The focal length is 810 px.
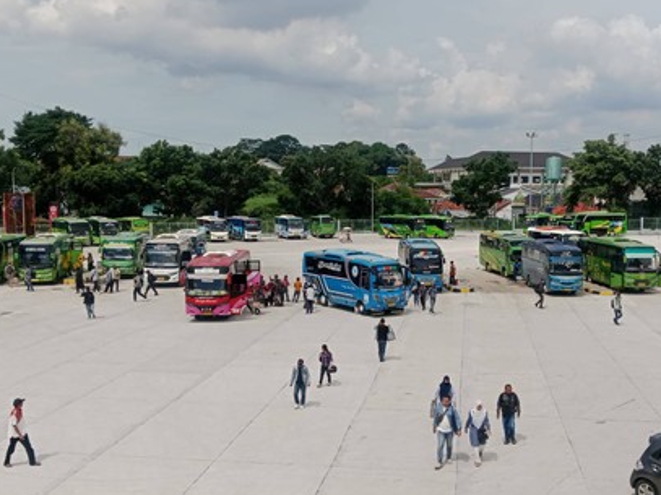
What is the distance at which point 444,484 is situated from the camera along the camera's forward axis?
14.7 meters

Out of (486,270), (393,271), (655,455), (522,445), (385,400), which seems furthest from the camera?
(486,270)

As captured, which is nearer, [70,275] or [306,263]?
[306,263]

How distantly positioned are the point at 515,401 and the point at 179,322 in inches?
740

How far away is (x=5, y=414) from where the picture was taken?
1946cm

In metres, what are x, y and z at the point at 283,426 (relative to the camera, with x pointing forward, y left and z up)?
(18.39, 1.05, -4.03)

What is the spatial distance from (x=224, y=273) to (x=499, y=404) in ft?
59.3

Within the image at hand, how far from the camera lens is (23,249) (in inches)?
1752

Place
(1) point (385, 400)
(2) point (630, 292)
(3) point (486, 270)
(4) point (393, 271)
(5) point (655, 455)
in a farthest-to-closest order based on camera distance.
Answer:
(3) point (486, 270) > (2) point (630, 292) > (4) point (393, 271) > (1) point (385, 400) > (5) point (655, 455)

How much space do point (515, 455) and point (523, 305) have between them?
21.4 meters

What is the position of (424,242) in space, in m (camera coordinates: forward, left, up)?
(42.14, -4.92, 0.24)

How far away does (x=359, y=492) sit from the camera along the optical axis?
14.3 metres

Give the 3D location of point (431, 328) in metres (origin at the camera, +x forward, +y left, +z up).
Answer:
(31.16, -3.89, -3.14)

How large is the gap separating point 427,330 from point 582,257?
44.2 feet

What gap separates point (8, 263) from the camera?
4527 centimetres

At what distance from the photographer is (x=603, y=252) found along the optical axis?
4297 centimetres

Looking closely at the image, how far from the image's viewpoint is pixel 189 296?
32.9m

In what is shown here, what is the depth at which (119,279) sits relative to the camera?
4555 centimetres

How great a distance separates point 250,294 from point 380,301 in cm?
569

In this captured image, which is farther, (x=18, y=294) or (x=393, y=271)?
(x=18, y=294)

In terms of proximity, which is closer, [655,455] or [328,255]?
[655,455]

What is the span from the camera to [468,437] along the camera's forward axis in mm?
16941

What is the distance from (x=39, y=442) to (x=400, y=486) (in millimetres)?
7819
